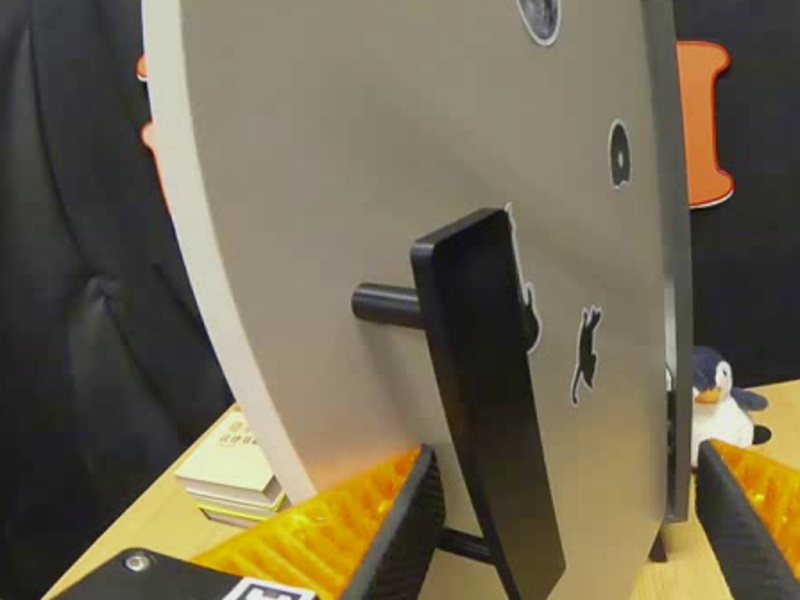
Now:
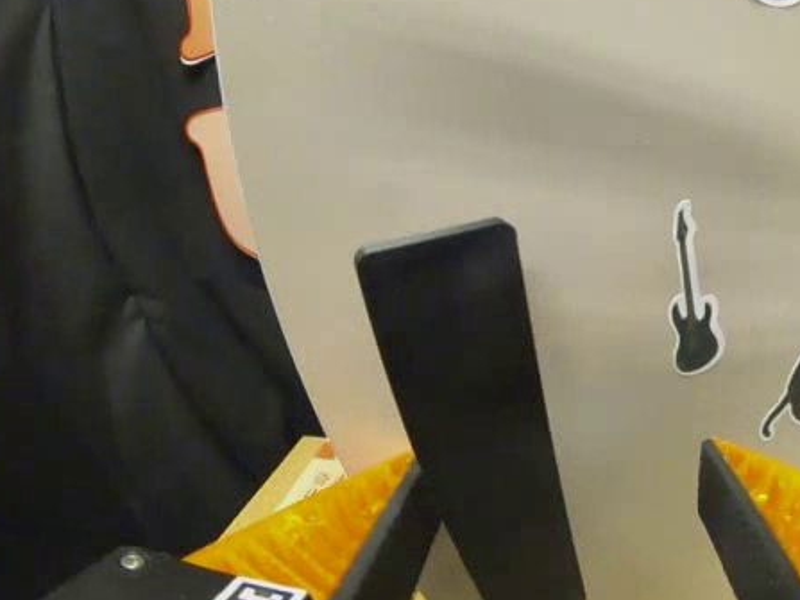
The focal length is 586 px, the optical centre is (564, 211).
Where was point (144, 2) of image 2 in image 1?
[108, 22]
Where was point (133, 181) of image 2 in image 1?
[105, 195]
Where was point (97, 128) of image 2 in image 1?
[72, 144]
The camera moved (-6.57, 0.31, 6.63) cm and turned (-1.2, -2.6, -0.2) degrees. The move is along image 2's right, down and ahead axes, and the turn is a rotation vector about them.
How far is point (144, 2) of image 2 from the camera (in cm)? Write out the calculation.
Same point in image 1: (108, 22)
Lens distortion: too large to triangulate
Estimated depth ≈ 82.0 cm
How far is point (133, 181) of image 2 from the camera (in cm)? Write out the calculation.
Same point in image 1: (105, 195)
Lens distortion: too large to triangulate
Estimated depth ≈ 90.1 cm
